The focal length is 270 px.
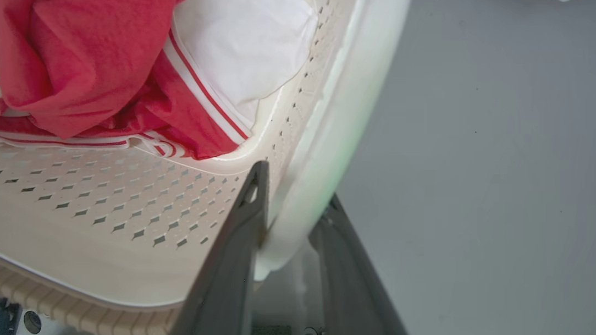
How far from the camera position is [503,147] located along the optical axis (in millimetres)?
401

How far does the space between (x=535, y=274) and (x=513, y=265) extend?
0.122 ft

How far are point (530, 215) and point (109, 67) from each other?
54.8 centimetres

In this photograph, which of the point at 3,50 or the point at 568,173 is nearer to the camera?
the point at 3,50

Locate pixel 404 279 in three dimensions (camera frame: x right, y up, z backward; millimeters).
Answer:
(158, -166, -419)

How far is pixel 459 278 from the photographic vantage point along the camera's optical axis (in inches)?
16.78

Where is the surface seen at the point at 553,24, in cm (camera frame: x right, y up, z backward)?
(36.1, 20.1, -37.2)

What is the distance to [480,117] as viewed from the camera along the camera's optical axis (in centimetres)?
38.2

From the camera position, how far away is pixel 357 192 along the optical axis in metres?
0.372

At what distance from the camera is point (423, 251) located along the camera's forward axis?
0.420 m

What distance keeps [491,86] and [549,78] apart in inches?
3.94

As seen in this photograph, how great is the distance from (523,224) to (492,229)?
4.6cm

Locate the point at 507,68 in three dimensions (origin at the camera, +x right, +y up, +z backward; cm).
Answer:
(27.7, 13.1, -36.0)

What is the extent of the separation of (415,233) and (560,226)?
0.717 feet

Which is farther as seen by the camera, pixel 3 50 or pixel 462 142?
pixel 462 142

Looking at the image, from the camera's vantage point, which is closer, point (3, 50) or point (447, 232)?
point (3, 50)

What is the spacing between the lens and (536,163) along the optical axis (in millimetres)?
404

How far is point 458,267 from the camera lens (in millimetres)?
424

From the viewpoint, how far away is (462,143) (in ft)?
1.286

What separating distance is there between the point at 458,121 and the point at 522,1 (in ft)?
0.606

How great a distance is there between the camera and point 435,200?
1.348 ft
